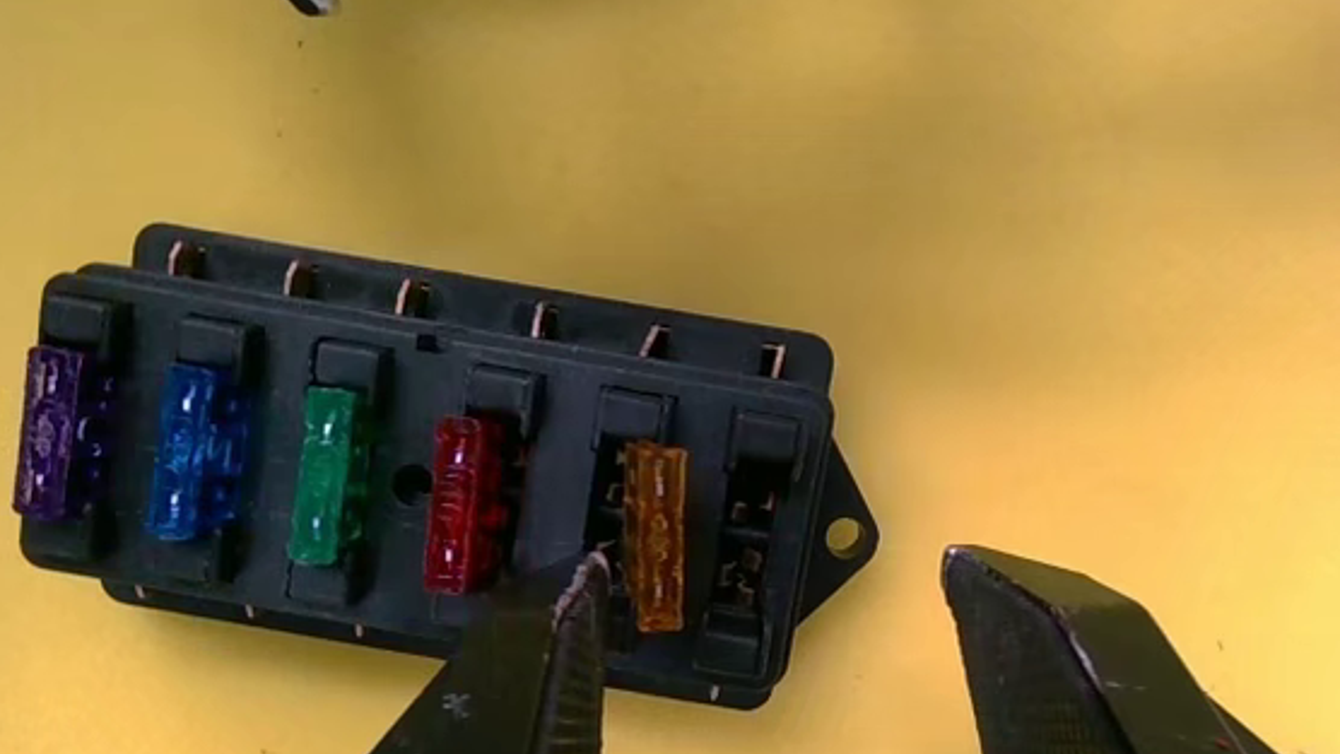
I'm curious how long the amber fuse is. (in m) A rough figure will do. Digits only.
0.02
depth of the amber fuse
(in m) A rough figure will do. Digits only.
0.11
